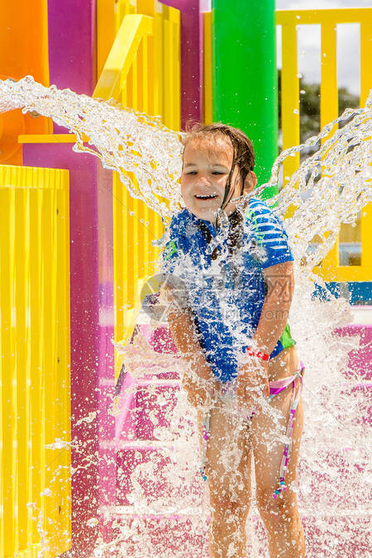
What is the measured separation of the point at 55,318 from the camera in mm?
6791

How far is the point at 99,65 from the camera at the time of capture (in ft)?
32.5

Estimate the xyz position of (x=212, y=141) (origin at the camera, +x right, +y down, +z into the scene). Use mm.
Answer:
(74, -376, 5613)

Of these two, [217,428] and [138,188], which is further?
[138,188]

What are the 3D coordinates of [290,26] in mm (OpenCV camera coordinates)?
(562, -1355, 10998)

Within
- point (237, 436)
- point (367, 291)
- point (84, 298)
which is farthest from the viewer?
point (367, 291)

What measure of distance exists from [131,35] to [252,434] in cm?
332

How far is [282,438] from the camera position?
219 inches

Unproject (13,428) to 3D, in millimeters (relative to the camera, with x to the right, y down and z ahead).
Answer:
(-515, 447, 6118)

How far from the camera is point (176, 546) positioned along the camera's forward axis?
7145 millimetres

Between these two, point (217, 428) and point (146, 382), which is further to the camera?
point (146, 382)

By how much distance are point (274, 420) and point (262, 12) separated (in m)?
4.13

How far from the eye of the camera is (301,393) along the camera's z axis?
5778 mm

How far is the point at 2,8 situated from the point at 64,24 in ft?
1.46

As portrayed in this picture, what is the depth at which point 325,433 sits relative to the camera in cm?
693

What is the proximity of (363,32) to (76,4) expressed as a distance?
1.73 meters

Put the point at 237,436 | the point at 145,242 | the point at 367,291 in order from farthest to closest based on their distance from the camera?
the point at 367,291, the point at 145,242, the point at 237,436

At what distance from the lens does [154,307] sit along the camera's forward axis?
27.8 feet

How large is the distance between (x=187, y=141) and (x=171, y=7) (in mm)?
5705

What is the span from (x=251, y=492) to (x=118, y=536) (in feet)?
4.20

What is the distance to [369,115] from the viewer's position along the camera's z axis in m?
7.84

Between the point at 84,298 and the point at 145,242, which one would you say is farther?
the point at 145,242

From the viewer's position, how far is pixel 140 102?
9.22m
